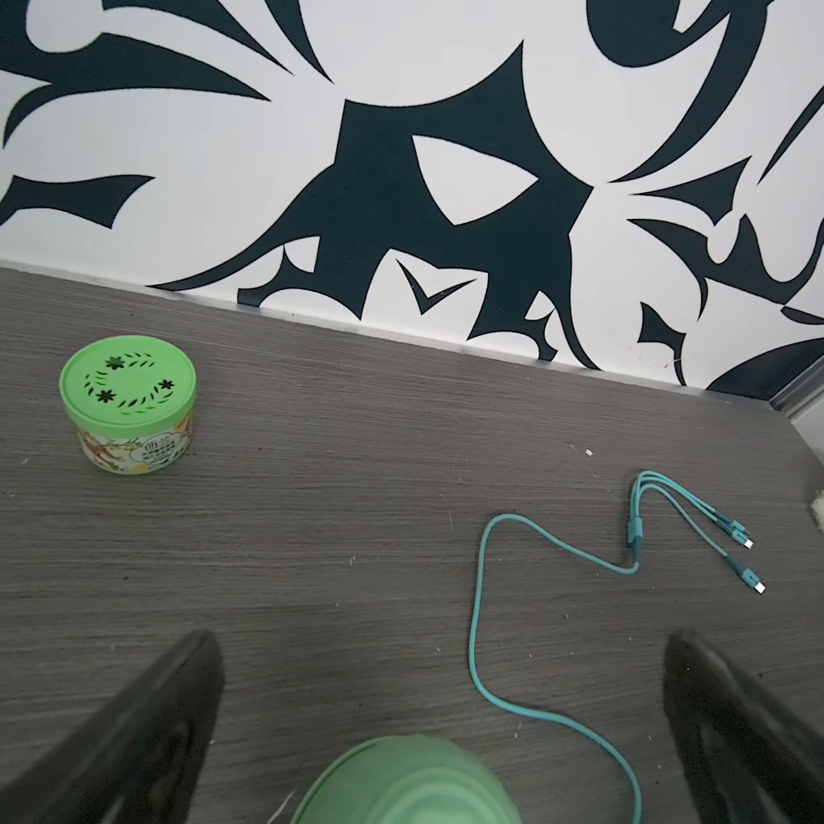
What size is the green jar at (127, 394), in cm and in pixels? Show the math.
True size ≈ 8.0 cm
Endpoints: (127, 336), (127, 474)
Size in pixels = 474 − 336 = 138 px
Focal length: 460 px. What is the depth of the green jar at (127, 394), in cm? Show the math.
Distance from the camera = focal length × true size ÷ size in pixels = 460 × 8.0 ÷ 138 = 26.7 cm
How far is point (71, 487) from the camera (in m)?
0.27
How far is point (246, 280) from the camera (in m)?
0.43
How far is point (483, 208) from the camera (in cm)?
42.5
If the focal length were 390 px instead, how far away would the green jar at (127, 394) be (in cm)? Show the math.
Distance from the camera = focal length × true size ÷ size in pixels = 390 × 8.0 ÷ 138 = 22.6 cm
